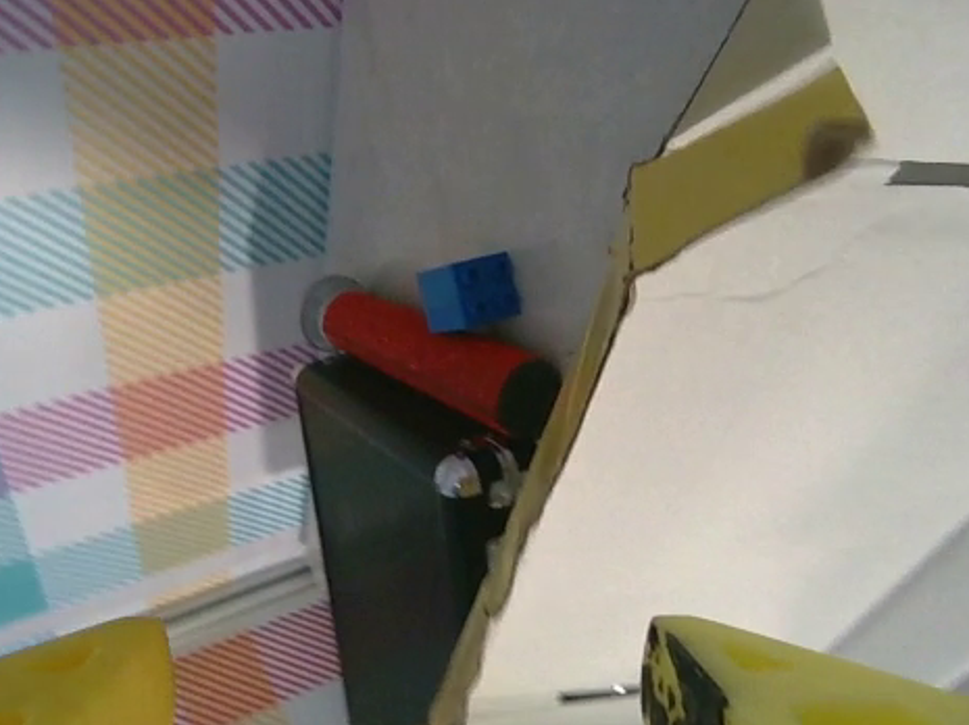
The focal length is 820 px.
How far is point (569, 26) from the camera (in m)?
0.321
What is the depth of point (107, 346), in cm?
58.6
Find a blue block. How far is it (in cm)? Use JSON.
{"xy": [465, 294], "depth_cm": 38.5}
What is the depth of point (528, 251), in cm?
38.2
